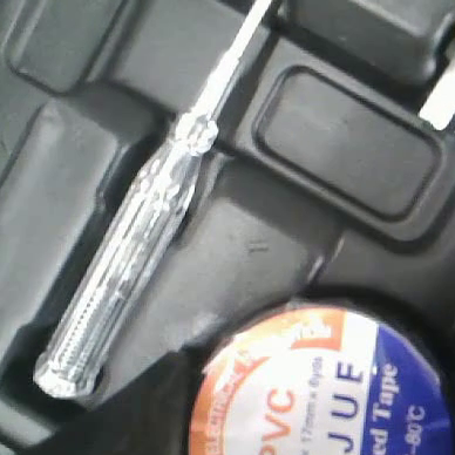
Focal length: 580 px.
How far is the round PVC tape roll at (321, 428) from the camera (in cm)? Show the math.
Real size ≈ 4.9 cm
Opposite edges: (190, 434), (452, 434)
Apparent size = 452 − 190 = 262 px
Distance = focal length × real size / apparent size = 580 × 4.9 / 262 = 10.8 cm
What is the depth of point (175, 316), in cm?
13.0
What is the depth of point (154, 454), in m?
0.097
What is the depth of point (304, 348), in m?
0.108
